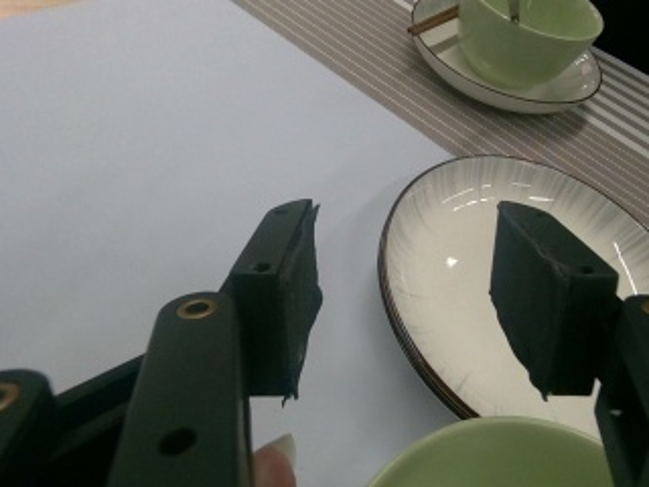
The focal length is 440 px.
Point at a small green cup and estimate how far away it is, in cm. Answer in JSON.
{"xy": [518, 53], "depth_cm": 34.3}
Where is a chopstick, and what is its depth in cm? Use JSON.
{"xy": [439, 19], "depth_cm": 38.2}
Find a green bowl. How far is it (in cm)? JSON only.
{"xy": [495, 451], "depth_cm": 13.4}
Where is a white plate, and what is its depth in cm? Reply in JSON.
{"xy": [441, 222], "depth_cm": 26.2}
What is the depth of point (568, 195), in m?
0.284
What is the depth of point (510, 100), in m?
0.349
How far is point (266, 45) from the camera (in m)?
0.363
